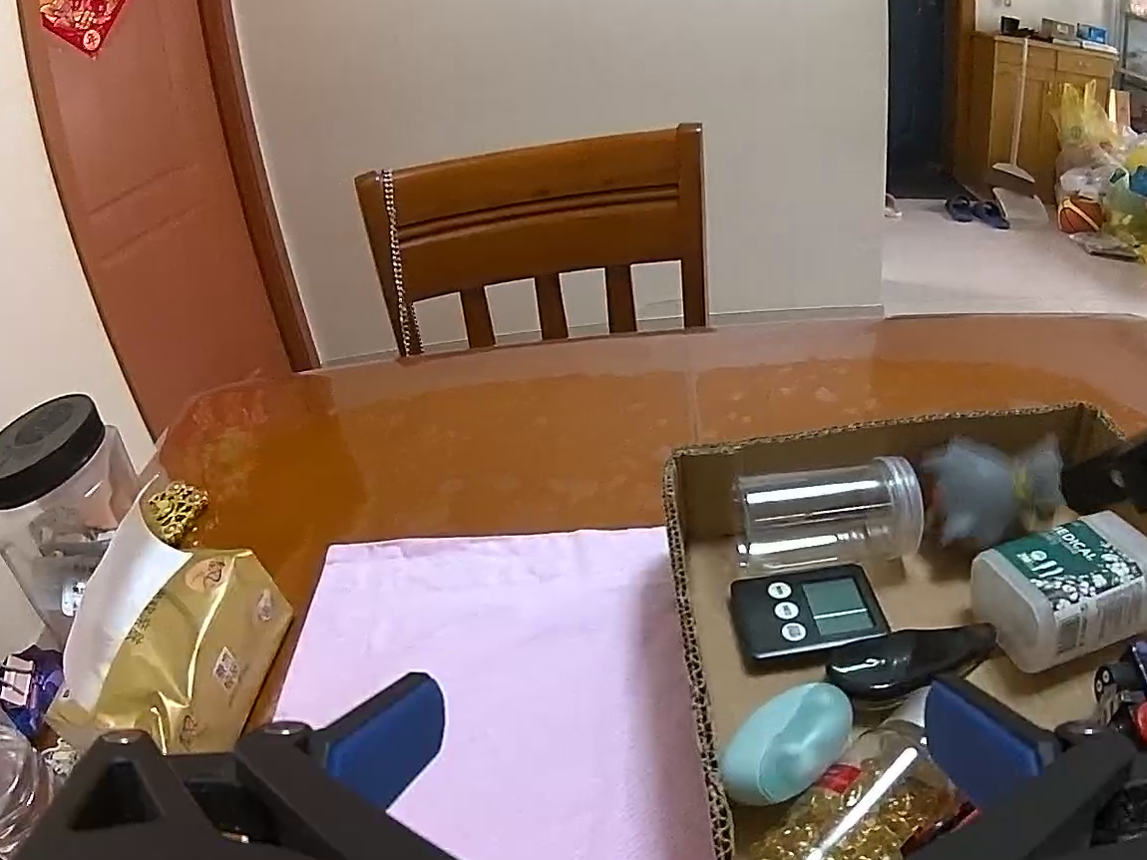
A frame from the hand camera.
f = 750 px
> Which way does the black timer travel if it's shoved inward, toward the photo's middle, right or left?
Left.
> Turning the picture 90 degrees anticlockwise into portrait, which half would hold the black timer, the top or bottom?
Top.
